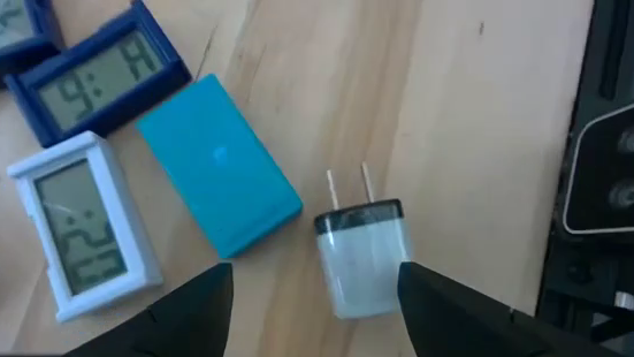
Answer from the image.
Once the picture is rotated 180 degrees, which would have the larger top-origin y pixel value, the teal block @ (222,164) or the white plug charger?
Answer: the teal block
If a spotlight sweeping sideways lit the teal block @ (222,164) first and then the white plug charger, which way was it moving, left or right?
Answer: right
Taking the top-left corner as the origin, which would have the maximum y pixel coordinate, the white plug charger or the teal block @ (222,164)?
Answer: the white plug charger
Which direction should a lid resting on the teal block @ (222,164) be shifted in the image to cover the white plug charger instead, right or left?
Answer: right
Suppose a grasp at the current spot misses the white little clock. Seen from the camera, which side of the white little clock did the empty grasp land on, left or right?
Answer: right
If the camera wanted to lean toward the white little clock, which way would it lean, right or left?
Answer: left
